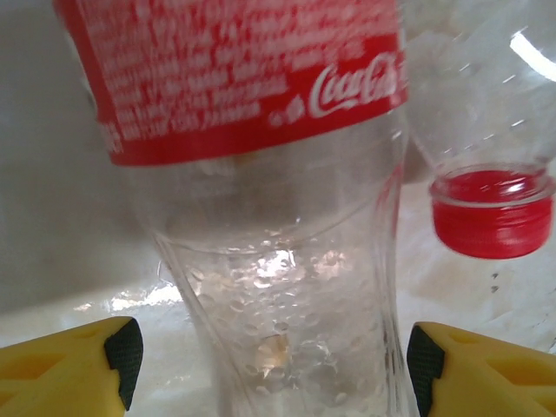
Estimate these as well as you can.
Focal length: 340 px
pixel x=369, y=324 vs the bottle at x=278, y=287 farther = pixel x=369, y=324
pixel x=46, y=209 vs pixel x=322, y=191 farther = pixel x=322, y=191
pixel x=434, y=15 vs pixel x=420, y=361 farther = pixel x=434, y=15
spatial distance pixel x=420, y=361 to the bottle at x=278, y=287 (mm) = 54
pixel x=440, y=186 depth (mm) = 106
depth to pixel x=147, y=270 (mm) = 110
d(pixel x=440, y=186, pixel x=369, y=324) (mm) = 71
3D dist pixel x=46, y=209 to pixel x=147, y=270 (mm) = 34
